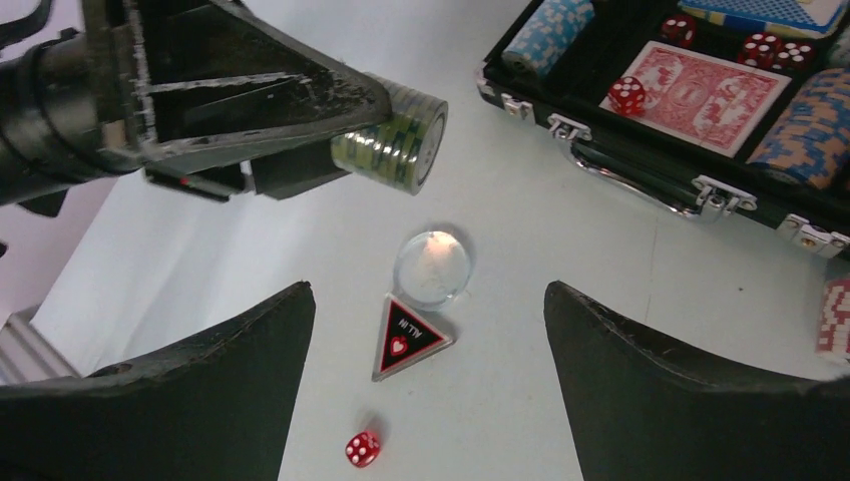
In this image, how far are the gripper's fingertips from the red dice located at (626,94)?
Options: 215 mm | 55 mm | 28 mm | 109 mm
215 mm
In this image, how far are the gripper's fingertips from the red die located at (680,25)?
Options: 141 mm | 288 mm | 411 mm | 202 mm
288 mm
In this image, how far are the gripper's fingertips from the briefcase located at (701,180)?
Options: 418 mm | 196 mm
196 mm
